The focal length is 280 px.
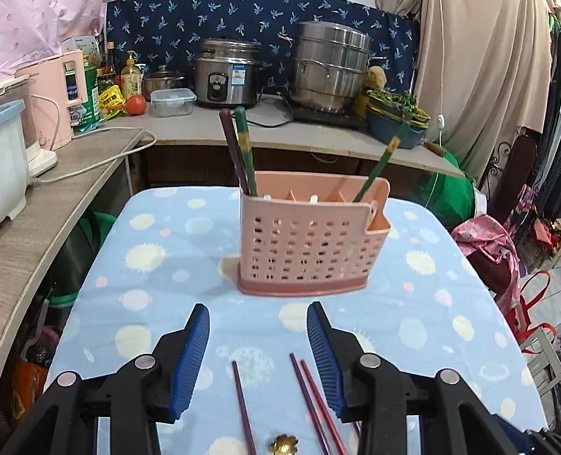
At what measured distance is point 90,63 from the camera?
0.790 m

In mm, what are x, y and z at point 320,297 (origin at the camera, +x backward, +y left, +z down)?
(-360, -55, 94)

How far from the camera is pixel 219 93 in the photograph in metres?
0.864

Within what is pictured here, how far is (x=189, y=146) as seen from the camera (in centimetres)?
79.3

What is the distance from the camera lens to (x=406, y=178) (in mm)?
961

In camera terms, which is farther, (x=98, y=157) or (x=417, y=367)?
(x=98, y=157)

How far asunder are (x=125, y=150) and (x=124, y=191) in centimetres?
21.4

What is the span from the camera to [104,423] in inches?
7.16

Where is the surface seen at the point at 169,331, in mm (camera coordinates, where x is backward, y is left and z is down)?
(-286, 128, 121)

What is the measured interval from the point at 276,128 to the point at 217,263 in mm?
555

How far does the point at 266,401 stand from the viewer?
24.2 centimetres

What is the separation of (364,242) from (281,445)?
0.803 feet

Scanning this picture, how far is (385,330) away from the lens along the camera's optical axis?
32.6 centimetres

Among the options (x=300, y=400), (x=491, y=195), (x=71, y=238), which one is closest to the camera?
(x=300, y=400)

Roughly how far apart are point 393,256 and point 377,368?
0.414 metres

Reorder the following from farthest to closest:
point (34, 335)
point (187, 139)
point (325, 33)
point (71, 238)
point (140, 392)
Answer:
point (325, 33) → point (187, 139) → point (71, 238) → point (34, 335) → point (140, 392)

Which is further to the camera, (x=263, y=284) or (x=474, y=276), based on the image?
(x=474, y=276)

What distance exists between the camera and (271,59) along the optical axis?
107.8 centimetres

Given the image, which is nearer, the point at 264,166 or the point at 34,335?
the point at 34,335

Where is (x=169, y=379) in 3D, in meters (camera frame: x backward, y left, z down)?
(-0.067, 0.032, 0.045)

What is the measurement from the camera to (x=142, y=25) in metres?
0.861

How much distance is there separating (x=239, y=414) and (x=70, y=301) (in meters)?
0.471

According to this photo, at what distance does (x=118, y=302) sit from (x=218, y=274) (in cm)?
14.5
